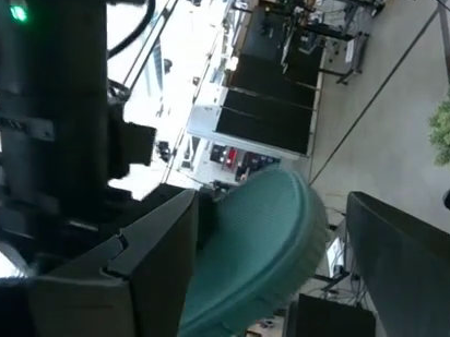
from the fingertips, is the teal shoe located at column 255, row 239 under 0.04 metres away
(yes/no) No.
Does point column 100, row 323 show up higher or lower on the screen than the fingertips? Lower.
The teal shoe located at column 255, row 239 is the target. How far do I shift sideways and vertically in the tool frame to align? 0.003 metres left, then 0.049 metres down.
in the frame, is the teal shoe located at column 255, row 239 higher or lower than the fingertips Lower.
